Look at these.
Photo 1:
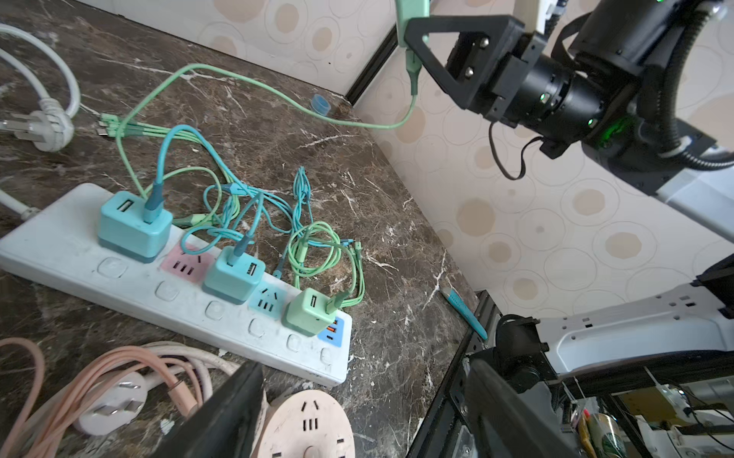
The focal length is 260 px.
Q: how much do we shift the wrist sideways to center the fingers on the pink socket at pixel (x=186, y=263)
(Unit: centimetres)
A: Left: 16.5 centimetres.
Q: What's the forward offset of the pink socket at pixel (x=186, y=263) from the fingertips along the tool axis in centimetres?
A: 14.4 centimetres.
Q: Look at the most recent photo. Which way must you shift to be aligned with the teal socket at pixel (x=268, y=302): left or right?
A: Left.
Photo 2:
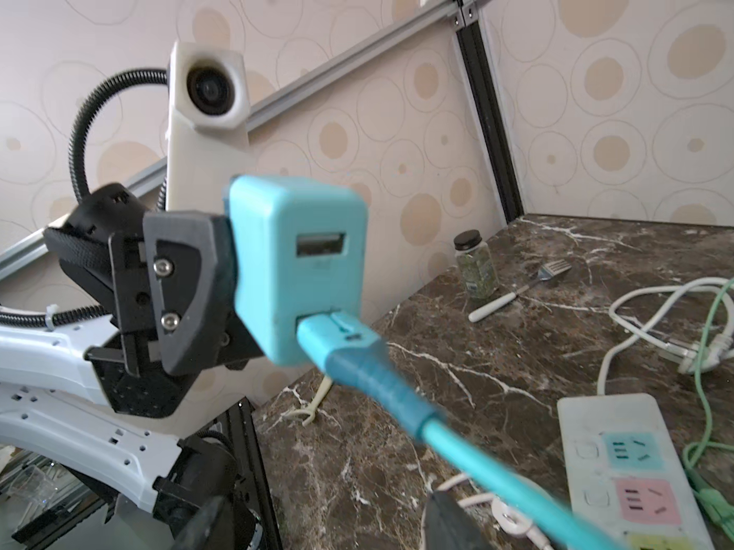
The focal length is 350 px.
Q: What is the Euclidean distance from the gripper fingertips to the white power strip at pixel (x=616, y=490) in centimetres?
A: 31.2 centimetres.
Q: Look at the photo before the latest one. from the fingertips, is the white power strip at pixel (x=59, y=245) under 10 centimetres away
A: No.
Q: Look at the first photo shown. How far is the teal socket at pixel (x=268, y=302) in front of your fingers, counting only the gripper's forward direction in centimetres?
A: 15.4 centimetres.
